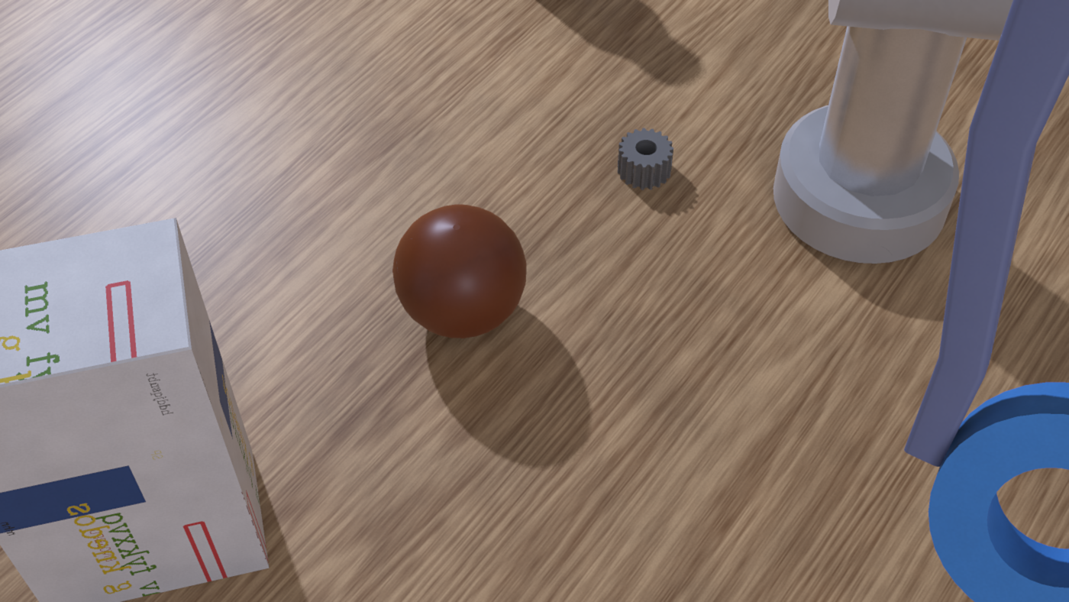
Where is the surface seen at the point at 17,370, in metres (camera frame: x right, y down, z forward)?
(-0.179, 0.024, 0.458)

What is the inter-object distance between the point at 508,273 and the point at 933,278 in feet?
0.761

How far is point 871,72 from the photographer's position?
0.631m

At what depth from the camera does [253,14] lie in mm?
832

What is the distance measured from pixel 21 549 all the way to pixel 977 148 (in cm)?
41.2

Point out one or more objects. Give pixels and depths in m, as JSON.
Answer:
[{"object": "ball", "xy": [459, 271], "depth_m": 0.627}]

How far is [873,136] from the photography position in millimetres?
658

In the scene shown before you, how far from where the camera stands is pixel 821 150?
2.297ft

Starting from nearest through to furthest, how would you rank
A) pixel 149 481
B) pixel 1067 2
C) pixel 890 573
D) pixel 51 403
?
1. pixel 1067 2
2. pixel 51 403
3. pixel 149 481
4. pixel 890 573

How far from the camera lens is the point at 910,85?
0.628 m

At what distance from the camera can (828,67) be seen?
800 mm

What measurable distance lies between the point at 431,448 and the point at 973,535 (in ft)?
1.145

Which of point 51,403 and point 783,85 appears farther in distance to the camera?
point 783,85

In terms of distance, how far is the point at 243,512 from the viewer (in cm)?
55.6

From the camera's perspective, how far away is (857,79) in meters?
0.641

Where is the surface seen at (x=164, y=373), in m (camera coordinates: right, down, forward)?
(-0.132, 0.026, 0.471)

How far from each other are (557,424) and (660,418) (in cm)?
5.0

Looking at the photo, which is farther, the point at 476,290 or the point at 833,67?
the point at 833,67
